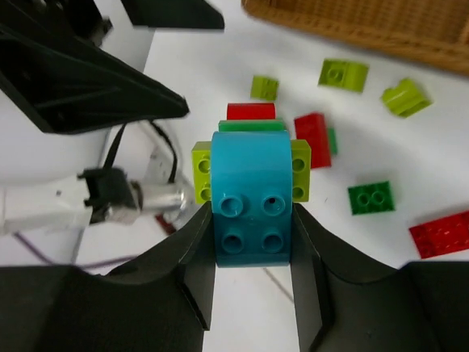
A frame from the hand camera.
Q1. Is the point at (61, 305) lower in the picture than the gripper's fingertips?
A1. Yes.

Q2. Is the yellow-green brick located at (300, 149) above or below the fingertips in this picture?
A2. The yellow-green brick located at (300, 149) appears above the fingertips in the picture.

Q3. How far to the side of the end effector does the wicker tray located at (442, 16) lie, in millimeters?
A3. That's 178 mm to the right.

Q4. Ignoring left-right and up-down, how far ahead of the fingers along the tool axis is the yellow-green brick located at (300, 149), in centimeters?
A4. 2.4 cm.

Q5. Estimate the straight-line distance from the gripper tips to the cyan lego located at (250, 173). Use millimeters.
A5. roughly 30 mm

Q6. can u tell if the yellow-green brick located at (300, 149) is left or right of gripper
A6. The yellow-green brick located at (300, 149)? right.

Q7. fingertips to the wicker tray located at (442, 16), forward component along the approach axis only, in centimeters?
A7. The wicker tray located at (442, 16) is 21.6 cm ahead.

